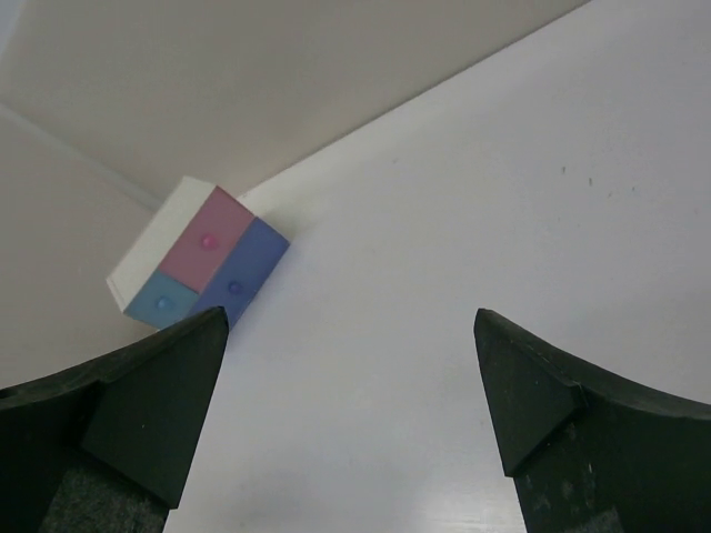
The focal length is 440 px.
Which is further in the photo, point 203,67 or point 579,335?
point 203,67

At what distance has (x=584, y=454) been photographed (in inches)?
2.93

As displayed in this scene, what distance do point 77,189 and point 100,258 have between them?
15.5 cm

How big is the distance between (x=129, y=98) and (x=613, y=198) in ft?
2.750

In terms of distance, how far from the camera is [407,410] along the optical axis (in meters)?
0.439

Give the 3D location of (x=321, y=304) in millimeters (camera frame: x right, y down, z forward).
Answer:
(-61, 58, 611)

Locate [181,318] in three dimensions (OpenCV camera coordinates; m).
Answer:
(-0.284, 0.085, 0.671)

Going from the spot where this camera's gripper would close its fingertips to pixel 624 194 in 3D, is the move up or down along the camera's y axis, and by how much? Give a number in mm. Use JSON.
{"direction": "up", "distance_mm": 85}

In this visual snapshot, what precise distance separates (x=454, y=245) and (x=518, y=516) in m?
0.424

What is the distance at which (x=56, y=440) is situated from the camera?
69mm

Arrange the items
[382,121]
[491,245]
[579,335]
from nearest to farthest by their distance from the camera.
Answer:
[579,335] < [491,245] < [382,121]

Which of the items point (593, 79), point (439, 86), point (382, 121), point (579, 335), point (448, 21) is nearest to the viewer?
point (579, 335)

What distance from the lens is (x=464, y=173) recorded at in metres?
0.573

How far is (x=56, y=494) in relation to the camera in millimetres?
69

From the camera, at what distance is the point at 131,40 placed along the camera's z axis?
72.4 cm

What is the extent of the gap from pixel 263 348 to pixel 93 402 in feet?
1.901

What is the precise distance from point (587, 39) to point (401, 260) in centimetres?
38.1

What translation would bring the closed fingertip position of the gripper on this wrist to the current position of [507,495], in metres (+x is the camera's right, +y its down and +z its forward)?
(0.118, 0.166, 0.194)

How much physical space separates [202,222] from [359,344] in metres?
0.311

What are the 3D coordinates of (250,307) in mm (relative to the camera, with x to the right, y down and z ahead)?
(-190, 72, 721)

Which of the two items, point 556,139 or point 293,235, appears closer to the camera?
point 556,139

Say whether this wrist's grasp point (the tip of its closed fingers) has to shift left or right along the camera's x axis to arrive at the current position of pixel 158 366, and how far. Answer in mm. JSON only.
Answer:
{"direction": "left", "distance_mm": 43}

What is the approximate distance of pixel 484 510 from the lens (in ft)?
1.139

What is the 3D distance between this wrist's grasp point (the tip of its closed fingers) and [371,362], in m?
0.363

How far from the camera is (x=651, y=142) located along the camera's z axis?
42.9cm

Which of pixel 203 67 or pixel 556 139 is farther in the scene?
pixel 203 67

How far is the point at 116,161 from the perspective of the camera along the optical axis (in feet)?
3.165
